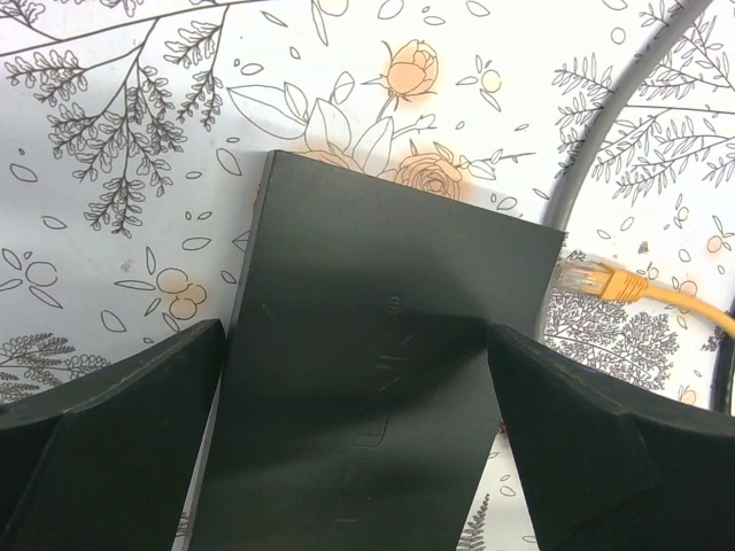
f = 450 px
| the surface at column 426, row 490 → the surface at column 168, row 152 length | 14.7 cm. |
| the surface at column 426, row 490 depth from viewpoint | 16.6 cm. |
| depth order the surface at column 115, row 405 vs the surface at column 416, row 467 - farther | The surface at column 416, row 467. |
| the surface at column 580, row 282 depth value | 18.3 cm. |
| the surface at column 168, row 152 depth (from camera) | 13.5 cm. |
| distance between the surface at column 267, row 334 and the surface at column 115, row 405 | 5.4 cm. |
| the surface at column 580, row 282 to the surface at column 133, row 90 dist | 17.4 cm. |
